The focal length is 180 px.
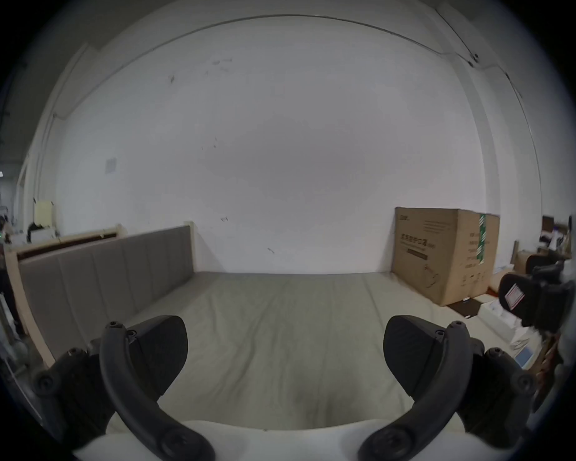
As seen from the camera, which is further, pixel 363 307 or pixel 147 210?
pixel 147 210

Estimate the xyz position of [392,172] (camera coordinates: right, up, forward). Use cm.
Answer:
(78.3, 43.8, 114.7)

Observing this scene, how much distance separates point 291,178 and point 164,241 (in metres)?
0.886

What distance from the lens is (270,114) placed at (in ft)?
3.673

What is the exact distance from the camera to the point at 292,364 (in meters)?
0.424

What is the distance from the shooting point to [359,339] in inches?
20.44

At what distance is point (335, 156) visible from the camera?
1.147 m

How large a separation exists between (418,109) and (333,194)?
1208 millimetres

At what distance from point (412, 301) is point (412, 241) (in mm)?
414

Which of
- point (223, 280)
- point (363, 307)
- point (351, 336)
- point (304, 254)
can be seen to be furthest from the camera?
point (304, 254)

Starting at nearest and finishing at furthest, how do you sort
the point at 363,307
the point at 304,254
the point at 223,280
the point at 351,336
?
1. the point at 351,336
2. the point at 363,307
3. the point at 223,280
4. the point at 304,254

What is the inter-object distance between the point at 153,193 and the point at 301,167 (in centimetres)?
122.4

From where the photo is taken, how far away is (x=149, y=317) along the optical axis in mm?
559

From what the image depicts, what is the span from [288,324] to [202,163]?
3.943 ft

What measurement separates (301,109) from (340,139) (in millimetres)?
362

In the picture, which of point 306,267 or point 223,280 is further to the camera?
point 306,267

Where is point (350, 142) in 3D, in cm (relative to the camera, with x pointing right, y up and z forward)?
(44.7, 63.3, 113.1)

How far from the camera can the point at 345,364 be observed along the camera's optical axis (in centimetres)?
40.9

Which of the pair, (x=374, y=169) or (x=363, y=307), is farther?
(x=374, y=169)

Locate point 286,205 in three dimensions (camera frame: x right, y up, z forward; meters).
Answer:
(-0.008, 0.170, 1.190)

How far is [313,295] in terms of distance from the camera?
891 millimetres

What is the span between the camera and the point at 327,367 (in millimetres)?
409

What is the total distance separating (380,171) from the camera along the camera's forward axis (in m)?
1.149
